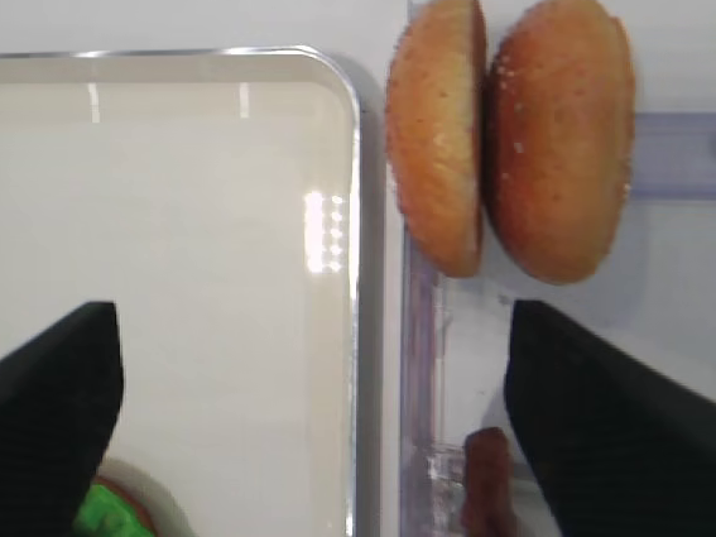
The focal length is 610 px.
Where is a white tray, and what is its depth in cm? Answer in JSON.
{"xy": [178, 186], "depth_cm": 29.8}
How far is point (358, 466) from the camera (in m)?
0.275
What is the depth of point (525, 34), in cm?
18.5
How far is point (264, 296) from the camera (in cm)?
29.0
